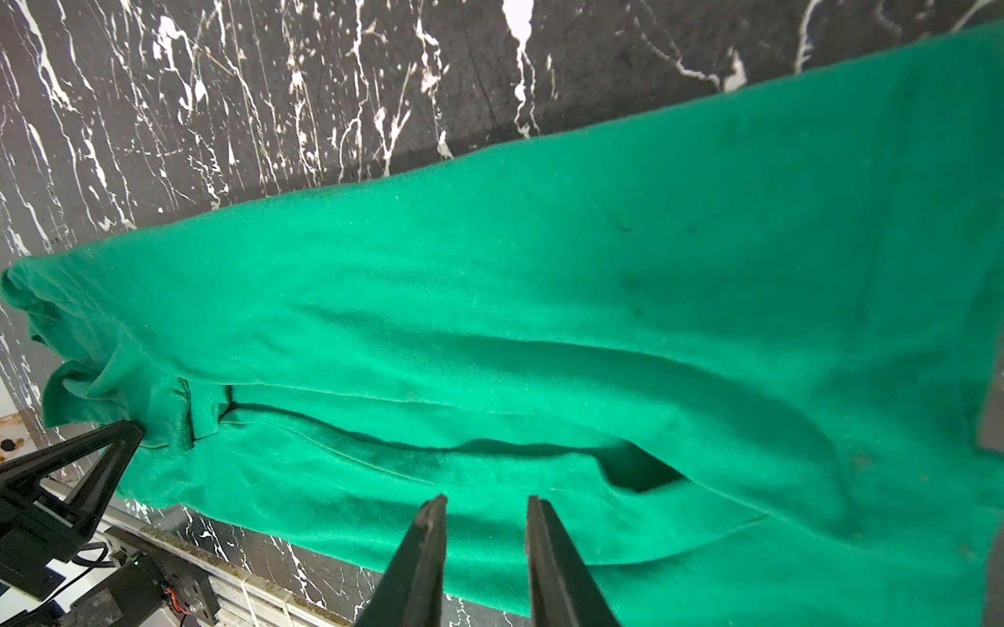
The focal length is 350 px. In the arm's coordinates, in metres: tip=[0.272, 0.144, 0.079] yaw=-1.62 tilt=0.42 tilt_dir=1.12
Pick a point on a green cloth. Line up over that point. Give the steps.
Green cloth: pixel (664, 318)
Spot straight below the gripper: (543, 403)
Error right in the picture: about 0.041 m
Error up in the picture: about 0.038 m
Picture right, in the arm's axes = (cos(yaw), sin(yaw)) = (cos(-1.62), sin(-1.62)) = (-0.049, -0.999)
Picture up, in the arm's axes = (-sin(yaw), cos(yaw)) = (0.999, -0.049)
Move = error right * picture right + error up * picture up = 0.041 * (-0.049, -0.999) + 0.038 * (0.999, -0.049) = (0.036, -0.043) m
Goal = tip + move = (0.272, 0.144) + (0.036, -0.043) = (0.308, 0.101) m
Length of the move = sqrt(0.036^2 + (-0.043)^2) = 0.056 m
Lined up to begin with (within 0.02 m)? 0.056 >= 0.02, so no
